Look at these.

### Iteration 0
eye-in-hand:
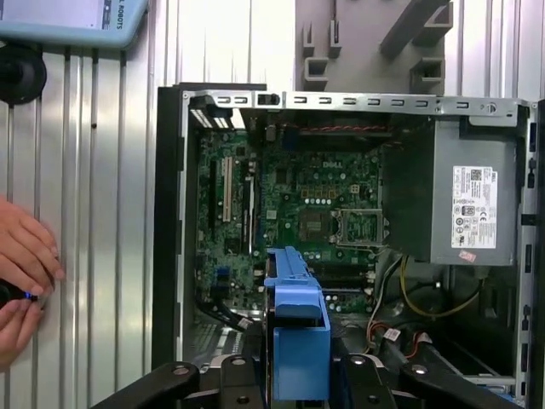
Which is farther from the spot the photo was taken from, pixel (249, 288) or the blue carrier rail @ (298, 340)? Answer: pixel (249, 288)
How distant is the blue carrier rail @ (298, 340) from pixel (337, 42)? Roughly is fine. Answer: 428 millimeters
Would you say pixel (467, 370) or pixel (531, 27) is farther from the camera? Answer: pixel (531, 27)

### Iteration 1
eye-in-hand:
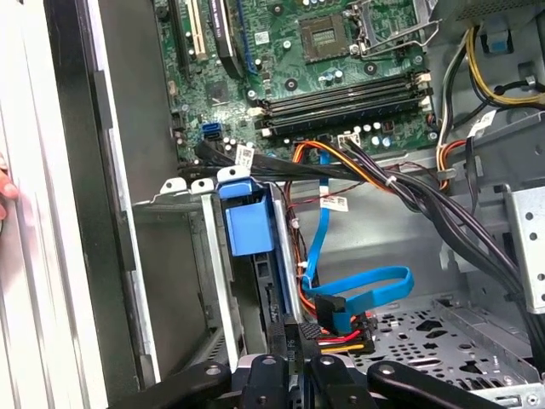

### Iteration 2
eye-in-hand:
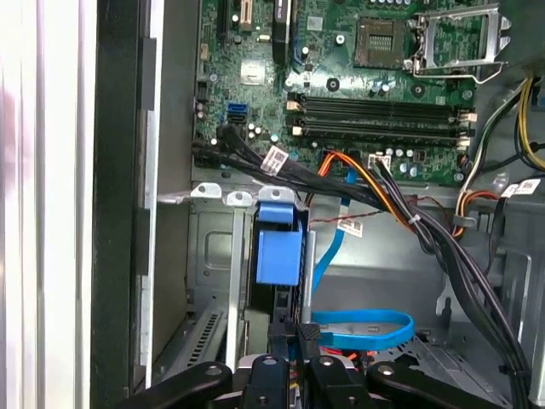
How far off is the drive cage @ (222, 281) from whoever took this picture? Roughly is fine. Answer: 328 millimeters
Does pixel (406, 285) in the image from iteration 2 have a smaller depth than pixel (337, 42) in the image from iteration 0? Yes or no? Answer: yes
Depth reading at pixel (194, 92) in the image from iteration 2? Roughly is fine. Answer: 294 millimeters
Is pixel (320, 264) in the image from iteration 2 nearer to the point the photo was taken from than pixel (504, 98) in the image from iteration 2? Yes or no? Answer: yes
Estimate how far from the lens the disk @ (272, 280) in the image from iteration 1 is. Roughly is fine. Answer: 186 millimeters
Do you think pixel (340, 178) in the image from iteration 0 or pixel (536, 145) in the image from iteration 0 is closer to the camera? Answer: pixel (536, 145) in the image from iteration 0
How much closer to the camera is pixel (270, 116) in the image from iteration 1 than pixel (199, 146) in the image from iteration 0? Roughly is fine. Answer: 141 millimeters
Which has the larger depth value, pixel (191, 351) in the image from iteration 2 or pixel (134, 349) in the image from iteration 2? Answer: pixel (191, 351) in the image from iteration 2
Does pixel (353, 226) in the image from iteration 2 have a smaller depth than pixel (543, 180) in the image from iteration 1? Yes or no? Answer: no
